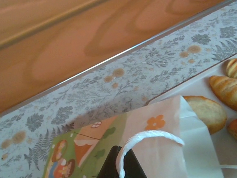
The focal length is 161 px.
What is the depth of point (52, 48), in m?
0.49
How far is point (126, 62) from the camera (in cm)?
55.2
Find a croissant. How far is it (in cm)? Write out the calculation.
Pixel: (233, 92)
Opposite edges: (226, 105), (235, 78)
Apparent span = sqrt((235 - 226)**2 + (105 - 78)**2) = 28 px
Real span ~ 6.5 cm
Depth = focal length * real span / apparent span = 161 * 6.5 / 28 = 37.4 cm
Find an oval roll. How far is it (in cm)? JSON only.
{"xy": [208, 113], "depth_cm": 33.2}
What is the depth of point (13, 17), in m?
0.40
